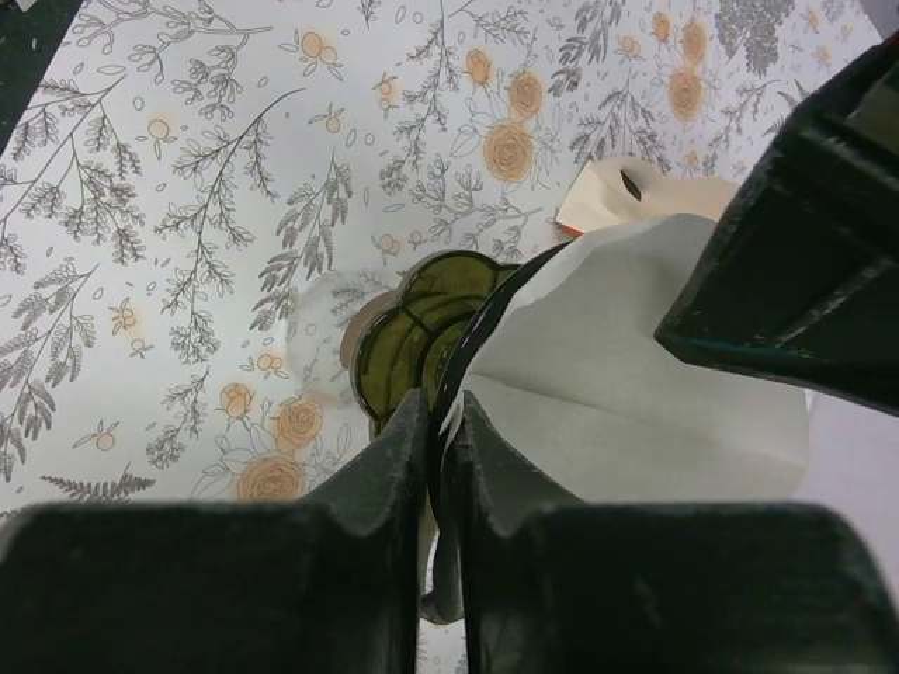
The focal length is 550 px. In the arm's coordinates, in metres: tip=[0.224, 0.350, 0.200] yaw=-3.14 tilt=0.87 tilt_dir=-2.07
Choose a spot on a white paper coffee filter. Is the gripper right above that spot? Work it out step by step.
White paper coffee filter: at (622, 421)
Where the gripper would land: (273, 327)
Error right in the picture ≈ 0.060 m
Error up in the picture ≈ -0.012 m
Picture right, in the arm's axes = (cos(yaw), sin(yaw)) = (cos(-3.14), sin(-3.14)) = (-1.000, -0.002)
Picture up, in the arm's axes = (-sin(yaw), cos(yaw)) = (0.002, -1.000)
Move = error right · picture right + error up · picture up = 0.060 · (-1.000, -0.002) + (-0.012) · (0.002, -1.000) = (-0.060, 0.012) m
Target = tip + move = (0.224, 0.350) + (-0.060, 0.012) = (0.164, 0.362) m
Distance to move = √((-0.060)² + 0.012²) = 0.061 m
Lined up (within 0.02 m)? 0.061 ≥ 0.02, so no
